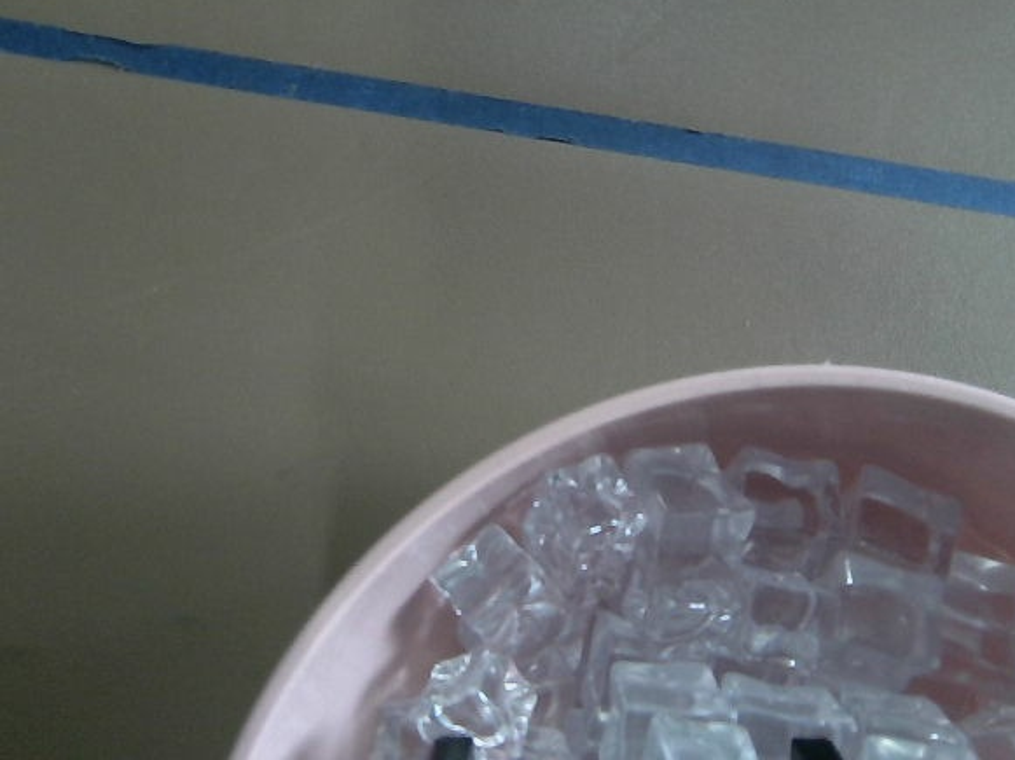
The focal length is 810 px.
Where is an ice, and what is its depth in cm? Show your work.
Pixel: (778, 715)
Edge pixels: (738, 717), (851, 717)
Size in pixels = 851 - 738 = 113 px
Physical size ≈ 2.4 cm
Distance = focal length × physical size / size in pixels = 810 × 2.4 / 113 = 17.2 cm
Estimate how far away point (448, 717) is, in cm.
17.3
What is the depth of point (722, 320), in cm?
23.0
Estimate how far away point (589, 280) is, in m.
0.230
